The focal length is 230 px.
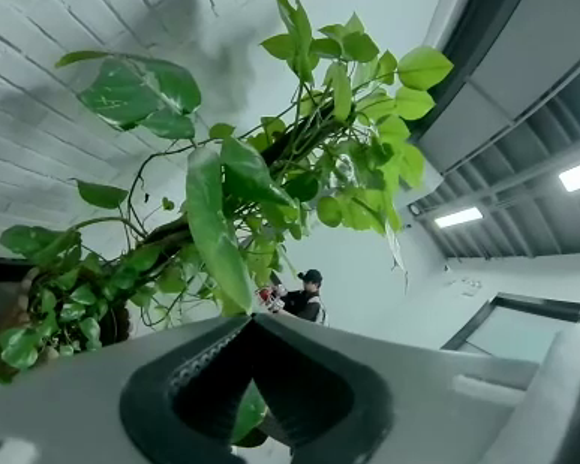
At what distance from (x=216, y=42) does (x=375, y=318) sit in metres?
4.653

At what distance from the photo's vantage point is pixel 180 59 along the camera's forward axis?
422 millimetres

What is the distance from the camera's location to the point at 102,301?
1.430ft

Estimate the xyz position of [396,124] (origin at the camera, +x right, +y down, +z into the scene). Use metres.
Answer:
(0.317, -0.301, 0.597)

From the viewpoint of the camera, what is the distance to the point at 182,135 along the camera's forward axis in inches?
10.18

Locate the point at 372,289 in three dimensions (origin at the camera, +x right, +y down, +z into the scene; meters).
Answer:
(1.568, 1.100, 4.262)

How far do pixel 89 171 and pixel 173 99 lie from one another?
47.7cm

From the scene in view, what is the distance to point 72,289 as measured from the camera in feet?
1.138

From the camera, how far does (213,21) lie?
388 millimetres

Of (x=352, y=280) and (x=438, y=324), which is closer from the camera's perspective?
(x=438, y=324)

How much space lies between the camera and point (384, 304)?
4.206 metres

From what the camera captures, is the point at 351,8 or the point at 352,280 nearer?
the point at 351,8

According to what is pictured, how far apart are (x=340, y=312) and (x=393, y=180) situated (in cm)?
415.0

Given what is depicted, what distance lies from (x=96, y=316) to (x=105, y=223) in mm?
480

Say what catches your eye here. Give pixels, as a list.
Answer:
- person (301,297)

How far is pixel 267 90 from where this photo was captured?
2.402 ft

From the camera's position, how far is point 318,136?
1.768 ft

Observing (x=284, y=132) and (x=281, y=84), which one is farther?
(x=281, y=84)
